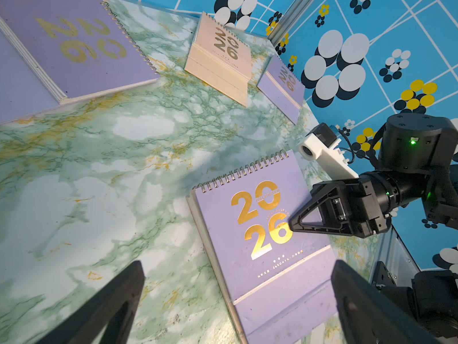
Q1. In the direction the gripper is pointing, how far off is the back lilac calendar at pixel <271, 264>?
A1. 0.106 m more.

Q2. is the back lilac calendar at pixel <271, 264> left of the jaws
Return a boolean.
A2. False

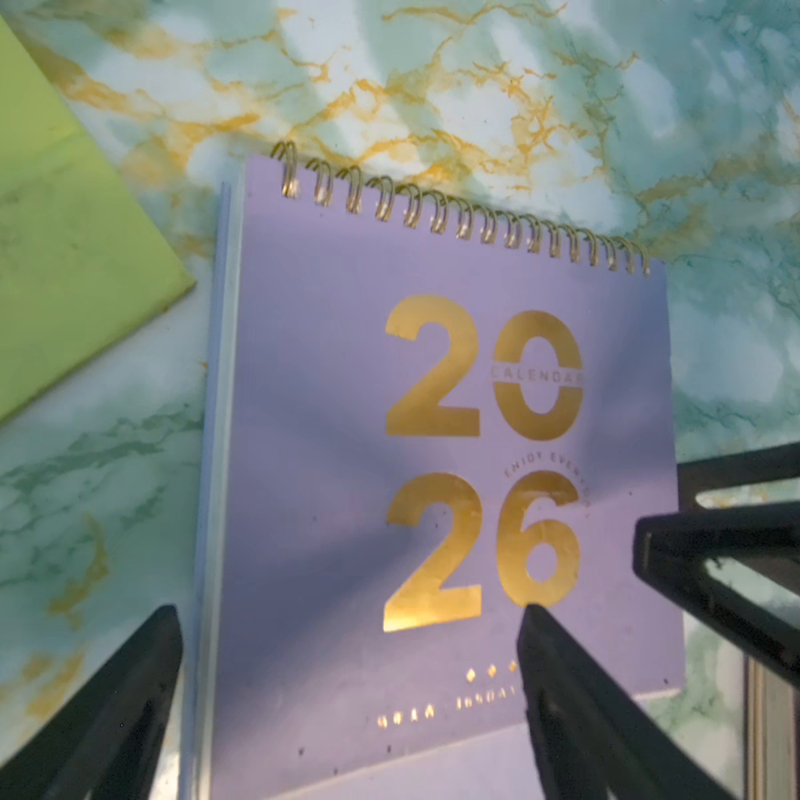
Q3. In the direction the gripper is pointing, how far off is the corner lilac calendar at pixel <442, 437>?
A3. 0.042 m more.

Q4. is the corner lilac calendar left of the jaws
Return a boolean.
A4. False

